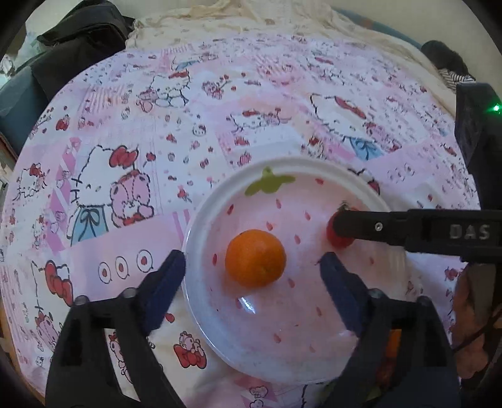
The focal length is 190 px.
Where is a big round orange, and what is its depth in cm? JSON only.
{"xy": [255, 258], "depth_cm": 12.0}
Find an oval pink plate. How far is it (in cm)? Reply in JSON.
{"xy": [283, 332], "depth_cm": 12.7}
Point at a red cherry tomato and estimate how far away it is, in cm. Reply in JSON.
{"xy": [339, 243], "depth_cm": 15.6}
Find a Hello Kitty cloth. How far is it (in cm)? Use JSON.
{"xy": [115, 167], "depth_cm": 17.2}
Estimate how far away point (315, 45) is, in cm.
45.4
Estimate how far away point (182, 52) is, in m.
0.40
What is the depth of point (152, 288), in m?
0.07
